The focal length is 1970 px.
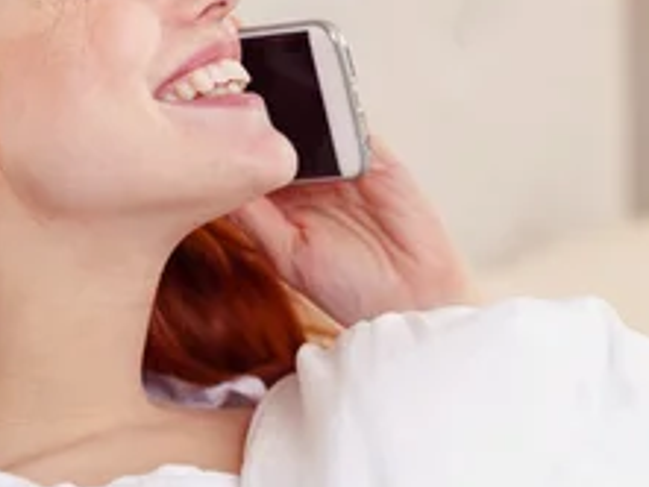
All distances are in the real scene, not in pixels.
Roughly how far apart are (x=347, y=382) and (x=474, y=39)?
0.84m

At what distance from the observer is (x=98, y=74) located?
837 mm

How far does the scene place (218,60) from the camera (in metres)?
0.87

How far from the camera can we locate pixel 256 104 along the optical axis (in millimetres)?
874

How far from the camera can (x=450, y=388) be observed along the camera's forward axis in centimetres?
81

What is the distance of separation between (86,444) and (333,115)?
19 centimetres

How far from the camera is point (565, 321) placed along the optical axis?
85 cm

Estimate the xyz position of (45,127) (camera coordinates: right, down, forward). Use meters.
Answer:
(-0.12, -0.05, 0.84)

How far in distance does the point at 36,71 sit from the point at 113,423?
0.17 meters

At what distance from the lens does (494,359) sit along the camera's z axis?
0.82 m

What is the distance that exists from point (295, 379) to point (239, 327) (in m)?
0.16

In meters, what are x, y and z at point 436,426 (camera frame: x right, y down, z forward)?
(0.04, 0.07, 0.80)

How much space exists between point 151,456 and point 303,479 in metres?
0.11

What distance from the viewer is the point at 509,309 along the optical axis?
2.76 ft

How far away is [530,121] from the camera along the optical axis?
5.69ft

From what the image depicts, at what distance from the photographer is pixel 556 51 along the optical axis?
1800mm

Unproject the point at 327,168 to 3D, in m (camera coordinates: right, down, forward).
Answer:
(0.00, -0.04, 0.94)
